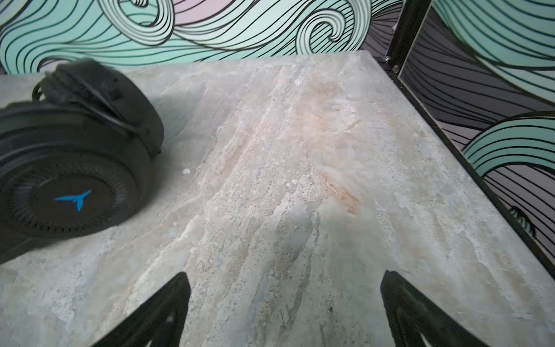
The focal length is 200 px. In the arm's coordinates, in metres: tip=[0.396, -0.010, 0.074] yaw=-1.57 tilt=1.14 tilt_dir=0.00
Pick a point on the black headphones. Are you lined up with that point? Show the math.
Black headphones: pixel (81, 139)
Where the gripper would land if lowered straight down: (282, 302)
Offset right in the picture: about -0.137 m
Offset up in the picture: about 0.080 m
Picture right, in the arm's axes = (cos(yaw), sin(yaw)) = (cos(-1.57), sin(-1.57)) = (0.001, -1.000)
Picture up, in the arm's axes = (-sin(yaw), cos(yaw)) = (1.000, 0.001)
Move = offset right * picture right + offset up * picture up = -0.137 * (0.001, -1.000) + 0.080 * (1.000, 0.001) = (0.080, 0.137) m
Target = tip + move = (0.396, -0.010) + (0.080, 0.137) = (0.476, 0.127) m
Length of the move = sqrt(0.080^2 + 0.137^2) = 0.159 m
Lined up (within 0.02 m)? 0.159 >= 0.02, so no
